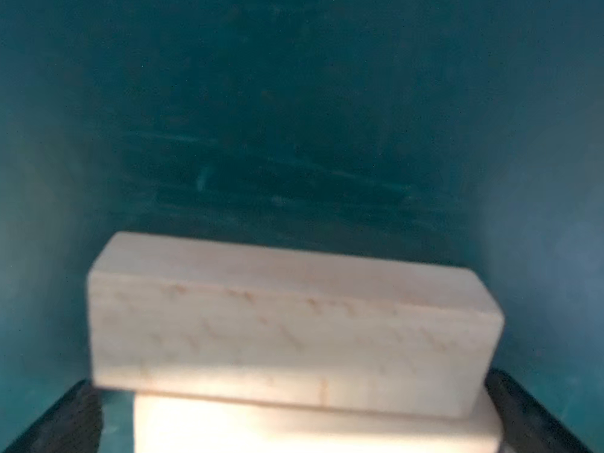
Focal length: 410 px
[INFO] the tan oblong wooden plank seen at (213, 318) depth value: 7.3 cm
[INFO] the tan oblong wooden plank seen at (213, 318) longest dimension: 7.4 cm
